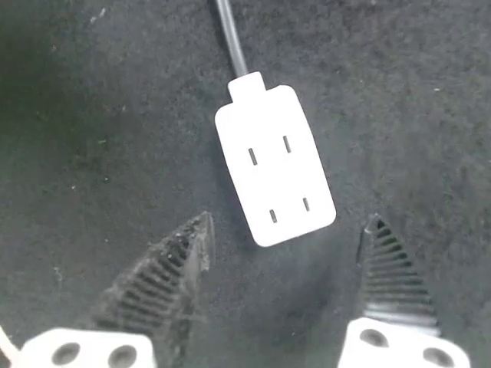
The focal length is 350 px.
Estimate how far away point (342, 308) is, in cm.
14.5
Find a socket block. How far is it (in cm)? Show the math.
Location: (272, 164)
Edges: (244, 76), (299, 235)
Span in the image = sqrt((299 - 244)**2 + (235 - 76)**2) = 168 px
Physical span ~ 5.9 cm
Depth = focal length * physical span / span in the image = 350 * 5.9 / 168 = 12.3 cm
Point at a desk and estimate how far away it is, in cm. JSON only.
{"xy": [93, 92], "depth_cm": 12.6}
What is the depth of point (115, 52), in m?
0.12
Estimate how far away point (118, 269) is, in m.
0.14
